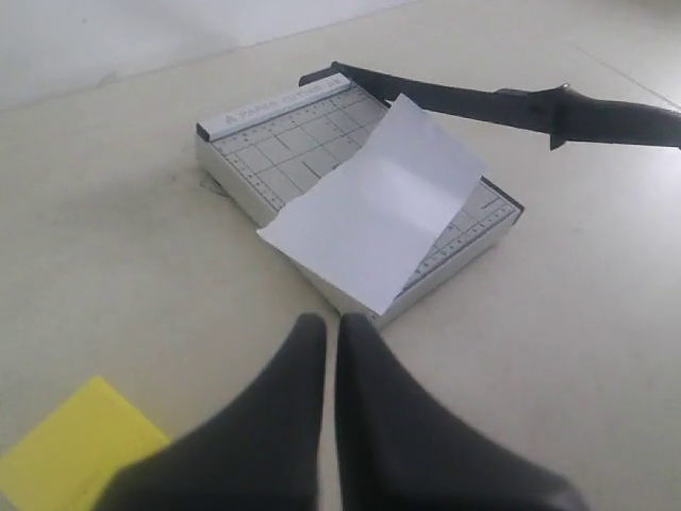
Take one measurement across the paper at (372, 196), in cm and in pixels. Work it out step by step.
Real span ≈ 10.3 cm
Opposite edges: (336, 168), (433, 243)
Apparent span = √((433 - 336)² + (243 - 168)²) = 123 px
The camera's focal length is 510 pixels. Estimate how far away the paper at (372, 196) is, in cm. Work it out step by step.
Distance from the camera = focal length · real span / apparent span = 510 · 10.3 / 123 = 42.7 cm
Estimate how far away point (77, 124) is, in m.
0.475
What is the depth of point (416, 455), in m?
0.066
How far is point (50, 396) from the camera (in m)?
0.318
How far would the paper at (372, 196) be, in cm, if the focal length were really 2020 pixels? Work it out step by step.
Distance from the camera = focal length · real span / apparent span = 2020 · 10.3 / 123 = 169.2 cm
